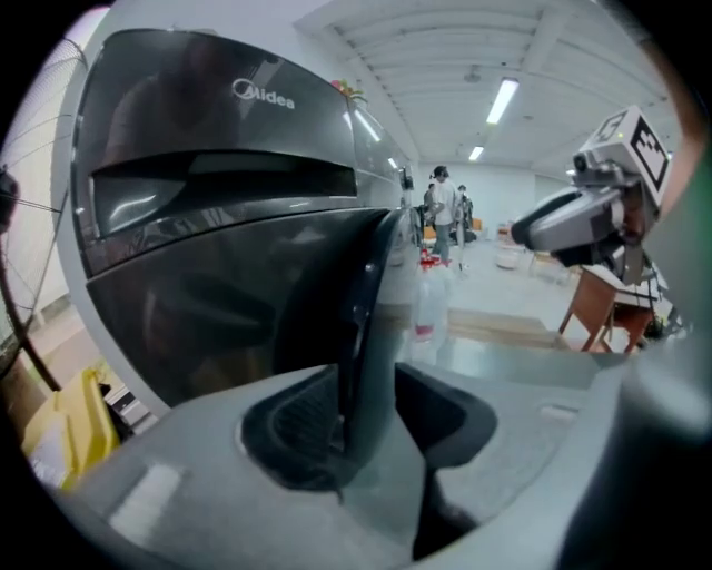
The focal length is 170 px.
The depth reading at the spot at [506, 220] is 368.4 cm.
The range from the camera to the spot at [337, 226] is 14.6 cm.
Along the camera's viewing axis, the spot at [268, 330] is 10.0 cm out.
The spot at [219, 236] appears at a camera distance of 6.8 cm.
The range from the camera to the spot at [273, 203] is 9.1 cm.
